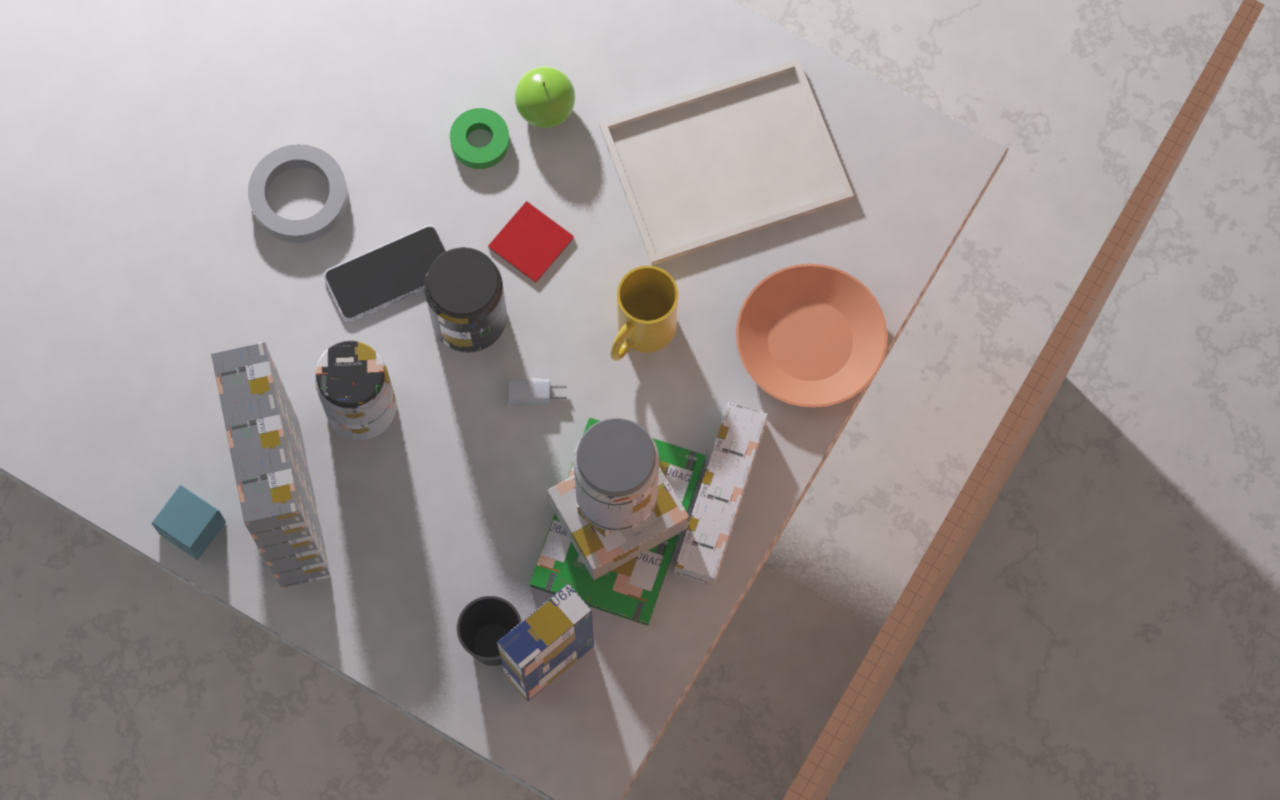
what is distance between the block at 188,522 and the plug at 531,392 The block at 188,522 and the plug at 531,392 are 41 cm apart.
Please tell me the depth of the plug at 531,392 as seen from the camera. Measured from the camera, the plug at 531,392 is 291 cm away.
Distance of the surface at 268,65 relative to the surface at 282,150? distance from the surface at 282,150 to the surface at 268,65 is roughly 12 cm
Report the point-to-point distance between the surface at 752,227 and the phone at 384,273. As the crow flies, the surface at 752,227 to the phone at 384,273 is 43 cm.
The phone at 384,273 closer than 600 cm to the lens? yes
